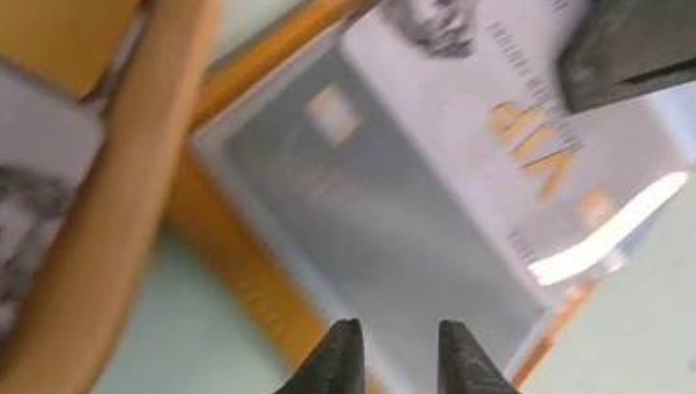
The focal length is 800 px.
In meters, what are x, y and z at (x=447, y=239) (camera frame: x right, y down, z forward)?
(0.023, 0.010, 0.183)

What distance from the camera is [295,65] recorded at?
17.3 centimetres

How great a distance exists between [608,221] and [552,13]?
0.176ft

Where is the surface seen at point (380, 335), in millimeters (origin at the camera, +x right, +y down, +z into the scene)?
(7, 31, 176)

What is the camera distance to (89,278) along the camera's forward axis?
12.2 centimetres

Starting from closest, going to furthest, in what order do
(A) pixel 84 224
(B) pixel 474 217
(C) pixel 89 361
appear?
(C) pixel 89 361 → (A) pixel 84 224 → (B) pixel 474 217

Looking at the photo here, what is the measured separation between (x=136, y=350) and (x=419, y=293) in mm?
63

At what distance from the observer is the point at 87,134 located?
5.54 inches

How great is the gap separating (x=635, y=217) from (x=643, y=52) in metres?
0.04

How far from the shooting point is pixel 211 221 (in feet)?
0.53

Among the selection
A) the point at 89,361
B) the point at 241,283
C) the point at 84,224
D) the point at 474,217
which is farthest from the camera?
the point at 474,217

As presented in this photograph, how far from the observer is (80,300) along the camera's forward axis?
121 millimetres

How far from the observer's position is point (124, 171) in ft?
0.43

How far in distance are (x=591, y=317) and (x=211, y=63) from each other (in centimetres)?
12.2

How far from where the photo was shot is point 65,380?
0.355ft

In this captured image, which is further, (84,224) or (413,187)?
(413,187)

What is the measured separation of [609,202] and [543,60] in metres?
0.04

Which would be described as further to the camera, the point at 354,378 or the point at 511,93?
the point at 511,93

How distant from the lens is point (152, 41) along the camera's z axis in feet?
0.48

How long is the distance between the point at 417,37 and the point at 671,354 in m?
0.13

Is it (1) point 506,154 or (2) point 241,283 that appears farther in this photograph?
(1) point 506,154

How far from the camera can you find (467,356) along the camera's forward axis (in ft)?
0.40

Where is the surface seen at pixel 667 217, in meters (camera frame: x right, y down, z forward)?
(0.096, 0.006, 0.231)
